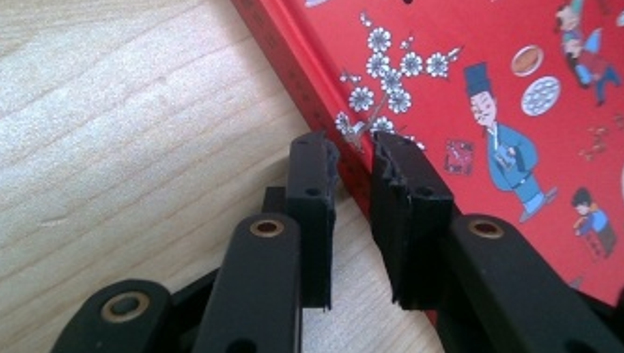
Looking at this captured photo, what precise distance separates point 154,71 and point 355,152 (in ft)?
0.168

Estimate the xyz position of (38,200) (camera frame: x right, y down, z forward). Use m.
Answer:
(-0.053, 0.005, 0.078)

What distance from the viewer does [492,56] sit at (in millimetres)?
125

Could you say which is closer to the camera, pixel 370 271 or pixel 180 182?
pixel 180 182

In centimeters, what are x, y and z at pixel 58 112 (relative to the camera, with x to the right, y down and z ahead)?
(-5.2, -1.3, 8.2)

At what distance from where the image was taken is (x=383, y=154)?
0.091 metres

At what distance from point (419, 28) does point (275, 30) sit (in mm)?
44

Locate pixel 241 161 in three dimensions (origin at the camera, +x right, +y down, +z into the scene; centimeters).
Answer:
(-1.8, -0.4, 10.2)

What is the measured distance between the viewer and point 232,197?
9.9 centimetres

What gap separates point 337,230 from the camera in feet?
0.367

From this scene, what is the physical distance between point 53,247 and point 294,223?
0.048 metres

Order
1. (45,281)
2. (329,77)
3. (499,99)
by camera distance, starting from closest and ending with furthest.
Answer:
(45,281) → (329,77) → (499,99)

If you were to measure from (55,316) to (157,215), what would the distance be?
0.026 m

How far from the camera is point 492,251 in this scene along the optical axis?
0.066 m

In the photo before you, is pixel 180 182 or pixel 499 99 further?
pixel 499 99

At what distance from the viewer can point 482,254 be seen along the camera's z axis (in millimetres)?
65

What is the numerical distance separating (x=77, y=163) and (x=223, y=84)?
1.50 inches

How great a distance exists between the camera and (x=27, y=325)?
0.075 meters

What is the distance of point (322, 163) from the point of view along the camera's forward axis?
83 mm

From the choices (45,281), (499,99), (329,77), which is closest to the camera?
(45,281)

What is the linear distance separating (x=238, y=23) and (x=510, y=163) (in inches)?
3.66

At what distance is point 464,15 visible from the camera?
120 mm

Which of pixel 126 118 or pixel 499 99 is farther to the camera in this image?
pixel 499 99
